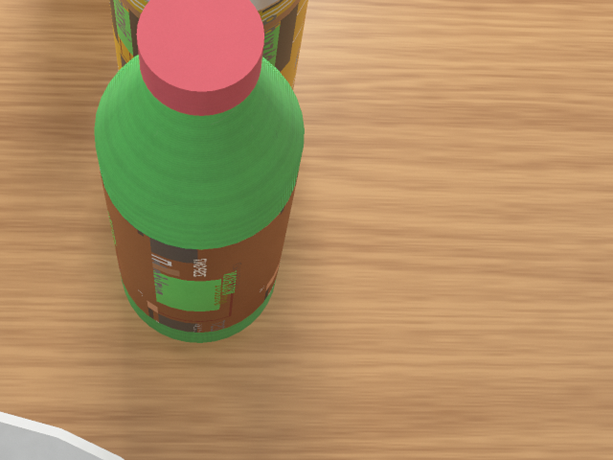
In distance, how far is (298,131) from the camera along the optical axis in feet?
1.07

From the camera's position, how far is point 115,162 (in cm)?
31.7

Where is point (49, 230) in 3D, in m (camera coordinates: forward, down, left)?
(0.444, 0.000, 0.096)

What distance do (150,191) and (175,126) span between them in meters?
0.03

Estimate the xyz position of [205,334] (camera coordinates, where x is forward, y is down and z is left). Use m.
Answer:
(0.425, 0.038, 0.036)

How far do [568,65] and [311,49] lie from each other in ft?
0.35

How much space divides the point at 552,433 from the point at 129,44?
0.21m

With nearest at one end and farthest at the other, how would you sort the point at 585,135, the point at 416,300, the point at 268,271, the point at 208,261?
the point at 208,261
the point at 268,271
the point at 416,300
the point at 585,135

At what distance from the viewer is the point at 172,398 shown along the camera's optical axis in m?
0.43

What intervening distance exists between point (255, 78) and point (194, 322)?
0.469 feet

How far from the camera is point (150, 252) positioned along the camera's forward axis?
0.35m

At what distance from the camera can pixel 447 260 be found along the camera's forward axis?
0.45 metres

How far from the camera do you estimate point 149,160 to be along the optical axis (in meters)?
0.31

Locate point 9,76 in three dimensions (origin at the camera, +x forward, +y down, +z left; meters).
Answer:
(0.464, -0.060, 0.117)

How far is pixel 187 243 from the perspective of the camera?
332 mm

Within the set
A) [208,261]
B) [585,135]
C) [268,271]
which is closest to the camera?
[208,261]

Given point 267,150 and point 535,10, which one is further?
point 535,10

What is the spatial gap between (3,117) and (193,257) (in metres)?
0.15

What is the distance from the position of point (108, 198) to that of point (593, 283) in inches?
8.06

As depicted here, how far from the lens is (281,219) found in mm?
351

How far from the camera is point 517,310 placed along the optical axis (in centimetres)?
45.0

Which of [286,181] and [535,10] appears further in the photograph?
[535,10]

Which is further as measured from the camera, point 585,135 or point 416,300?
point 585,135
